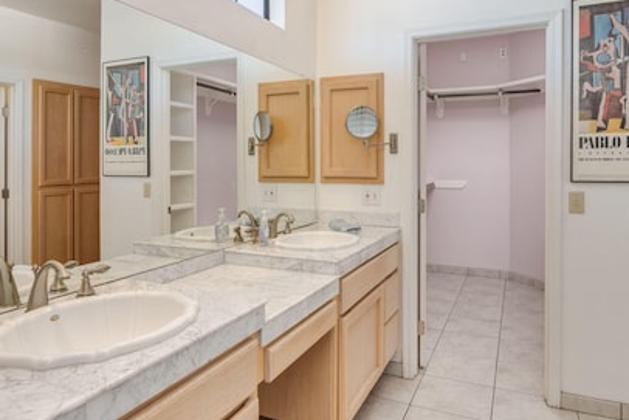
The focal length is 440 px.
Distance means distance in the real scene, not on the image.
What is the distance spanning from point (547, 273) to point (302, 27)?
1.98 meters

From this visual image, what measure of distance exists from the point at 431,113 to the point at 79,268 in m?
4.13

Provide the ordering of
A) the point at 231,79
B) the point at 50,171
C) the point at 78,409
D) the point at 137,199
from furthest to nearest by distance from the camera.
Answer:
the point at 231,79 → the point at 137,199 → the point at 50,171 → the point at 78,409

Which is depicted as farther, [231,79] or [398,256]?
[398,256]

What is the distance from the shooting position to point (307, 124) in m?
2.81

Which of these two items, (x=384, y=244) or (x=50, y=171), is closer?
(x=50, y=171)

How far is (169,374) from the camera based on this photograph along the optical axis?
3.11ft

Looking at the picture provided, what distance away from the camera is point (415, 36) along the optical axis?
260 cm

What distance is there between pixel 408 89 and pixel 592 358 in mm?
1714

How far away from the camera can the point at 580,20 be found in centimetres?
228

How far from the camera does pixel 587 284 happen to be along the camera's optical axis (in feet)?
7.97

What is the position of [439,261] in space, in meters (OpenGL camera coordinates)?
(1.33, -0.53, -4.98)

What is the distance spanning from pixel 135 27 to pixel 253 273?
1.08 meters

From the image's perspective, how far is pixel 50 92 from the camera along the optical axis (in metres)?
1.32

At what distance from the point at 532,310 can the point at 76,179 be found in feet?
11.9

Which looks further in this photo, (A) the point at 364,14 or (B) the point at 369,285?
(A) the point at 364,14

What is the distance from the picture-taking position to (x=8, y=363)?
0.86m

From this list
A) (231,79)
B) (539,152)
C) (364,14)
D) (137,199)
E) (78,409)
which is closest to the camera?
(78,409)

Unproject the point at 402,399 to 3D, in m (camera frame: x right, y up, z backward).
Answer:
(0.46, -1.00, -2.53)

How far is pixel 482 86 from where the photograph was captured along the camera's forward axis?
4.46 metres

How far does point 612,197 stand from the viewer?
2.34 meters

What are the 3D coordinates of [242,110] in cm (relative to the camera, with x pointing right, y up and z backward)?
(-39, 54, -232)

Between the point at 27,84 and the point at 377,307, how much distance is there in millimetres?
1849
